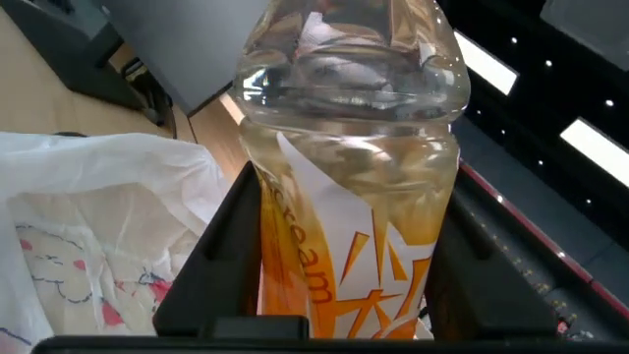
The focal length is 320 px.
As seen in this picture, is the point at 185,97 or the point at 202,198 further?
the point at 185,97

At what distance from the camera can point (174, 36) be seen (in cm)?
58.0

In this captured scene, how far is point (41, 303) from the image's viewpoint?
0.814 ft

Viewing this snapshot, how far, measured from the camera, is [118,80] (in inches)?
26.77

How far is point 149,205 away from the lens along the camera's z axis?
0.408 m

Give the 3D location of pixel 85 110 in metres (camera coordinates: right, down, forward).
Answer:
(-0.361, -0.110, 0.517)

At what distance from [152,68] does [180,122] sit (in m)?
0.168

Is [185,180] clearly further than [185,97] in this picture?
No

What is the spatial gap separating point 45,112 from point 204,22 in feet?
0.981

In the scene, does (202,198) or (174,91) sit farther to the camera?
(174,91)

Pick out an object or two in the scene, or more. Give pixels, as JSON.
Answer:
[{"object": "bottle", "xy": [354, 147]}]

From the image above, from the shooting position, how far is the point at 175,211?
41.8 centimetres

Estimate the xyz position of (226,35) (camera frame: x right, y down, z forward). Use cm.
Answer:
(-15.0, -25.8, 58.0)

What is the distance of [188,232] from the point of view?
41.7cm

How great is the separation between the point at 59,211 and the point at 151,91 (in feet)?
1.622

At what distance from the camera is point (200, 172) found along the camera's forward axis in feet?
1.310

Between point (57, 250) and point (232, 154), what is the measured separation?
1.229 ft

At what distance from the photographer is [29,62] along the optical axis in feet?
1.630
